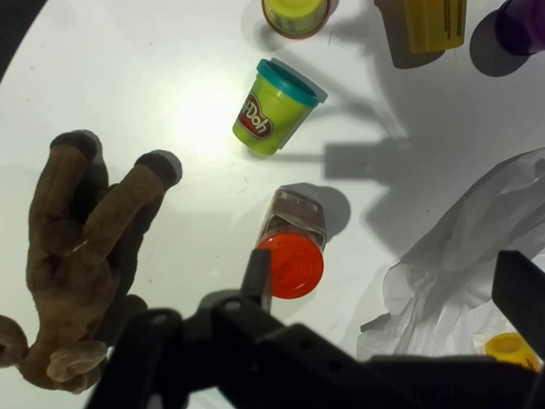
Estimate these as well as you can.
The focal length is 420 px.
Prompt: Let me know the depth of the spot at pixel x=393, y=195. Use meters.
Response: About 0.347 metres

Prompt: Which of the spot at pixel x=457, y=339 and the spot at pixel x=286, y=246 is the camera farther from?
Response: The spot at pixel x=457, y=339

Prompt: What depth would a depth sensor at the camera report for the spot at pixel x=420, y=29 (meters)?
Response: About 0.282 metres

Prompt: What depth would a depth sensor at the camera report for the spot at pixel x=377, y=72 (meters)?
Response: About 0.321 metres

Prompt: How far from the camera would you say the spot at pixel x=9, y=166 is (meters)?
Response: About 0.363 metres

Prompt: Find the depth of the spot at pixel x=193, y=83. Use meters.
Response: About 0.334 metres

Prompt: What distance is there between the spot at pixel x=393, y=195 and the spot at pixel x=286, y=246 (meters)?
Response: About 0.141 metres

